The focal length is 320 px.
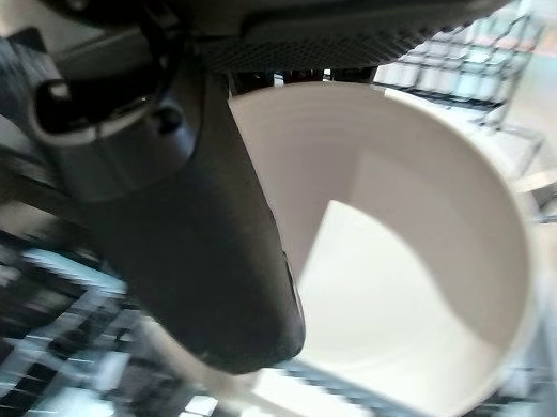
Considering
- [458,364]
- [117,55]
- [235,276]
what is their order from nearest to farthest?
[117,55] < [235,276] < [458,364]

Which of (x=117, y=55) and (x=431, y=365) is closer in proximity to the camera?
(x=117, y=55)

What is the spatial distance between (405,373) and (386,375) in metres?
0.01

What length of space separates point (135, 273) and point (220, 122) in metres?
0.04

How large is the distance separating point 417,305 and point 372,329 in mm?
31

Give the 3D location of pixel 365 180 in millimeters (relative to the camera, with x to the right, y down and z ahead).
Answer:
(55, -18, 205)

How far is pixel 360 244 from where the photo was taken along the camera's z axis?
21.3cm

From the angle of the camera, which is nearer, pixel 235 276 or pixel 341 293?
pixel 235 276

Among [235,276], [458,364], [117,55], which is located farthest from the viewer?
[458,364]

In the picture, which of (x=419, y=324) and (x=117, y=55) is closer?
(x=117, y=55)

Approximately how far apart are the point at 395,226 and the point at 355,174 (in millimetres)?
42

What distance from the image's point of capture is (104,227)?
56mm

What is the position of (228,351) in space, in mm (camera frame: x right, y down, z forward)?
(-15, 43, 98)

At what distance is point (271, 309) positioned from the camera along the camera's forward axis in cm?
8.4

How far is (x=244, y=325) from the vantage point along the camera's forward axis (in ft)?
0.28

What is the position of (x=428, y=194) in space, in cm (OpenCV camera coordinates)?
(9.1, -0.9, 19.6)

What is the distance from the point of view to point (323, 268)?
0.707 feet

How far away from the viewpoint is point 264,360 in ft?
0.35

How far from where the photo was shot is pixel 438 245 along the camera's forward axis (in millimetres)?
199

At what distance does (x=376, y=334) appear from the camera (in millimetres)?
201

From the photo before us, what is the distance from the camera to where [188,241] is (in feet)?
0.20

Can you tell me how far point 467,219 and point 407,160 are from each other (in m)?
0.05

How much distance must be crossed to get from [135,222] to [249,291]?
32 millimetres
